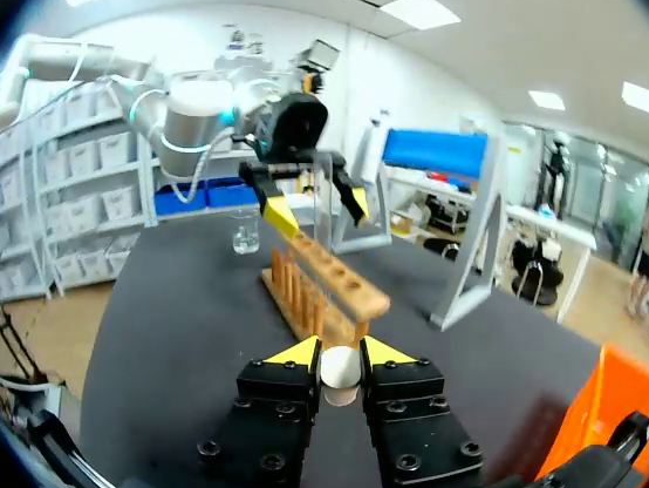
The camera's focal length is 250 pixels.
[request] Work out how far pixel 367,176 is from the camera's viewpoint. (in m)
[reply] Roughly 0.431m
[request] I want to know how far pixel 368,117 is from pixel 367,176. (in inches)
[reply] Roughly 106.8in
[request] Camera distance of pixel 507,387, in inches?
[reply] Roughly 7.5in
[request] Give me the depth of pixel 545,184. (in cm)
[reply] Roughly 201.7cm
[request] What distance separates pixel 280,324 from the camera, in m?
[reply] Roughly 0.318m
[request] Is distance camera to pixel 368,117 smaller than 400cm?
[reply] Yes
